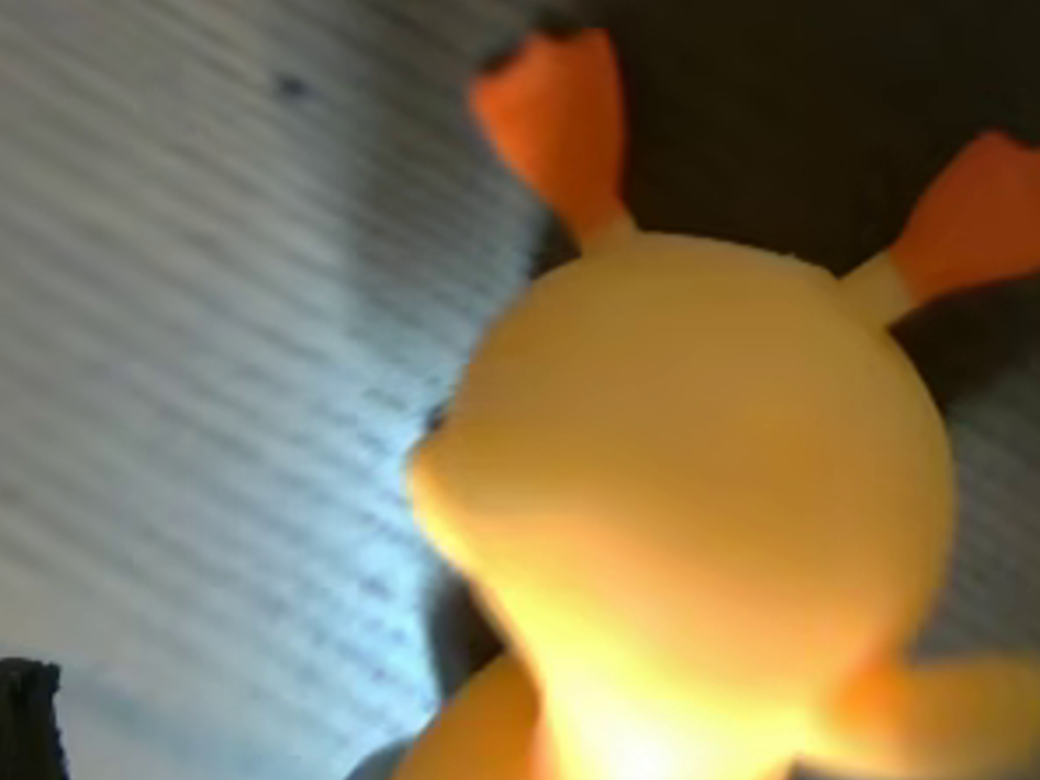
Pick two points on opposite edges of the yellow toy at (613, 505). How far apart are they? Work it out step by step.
Actual span: about 4.7 cm
Edges: (412, 480), (951, 549)
Span in pixels = sqrt((951 - 412)^2 + (549 - 480)^2) = 543 px
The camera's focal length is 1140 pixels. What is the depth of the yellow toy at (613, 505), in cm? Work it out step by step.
Distance from the camera = focal length * actual span / span in pixels = 1140 * 4.7 / 543 = 9.9 cm
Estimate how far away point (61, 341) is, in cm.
14.4
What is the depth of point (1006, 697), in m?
0.101
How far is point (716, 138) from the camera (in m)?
0.126
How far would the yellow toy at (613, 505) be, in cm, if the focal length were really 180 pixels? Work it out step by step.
Distance from the camera = focal length * actual span / span in pixels = 180 * 4.7 / 543 = 1.6 cm
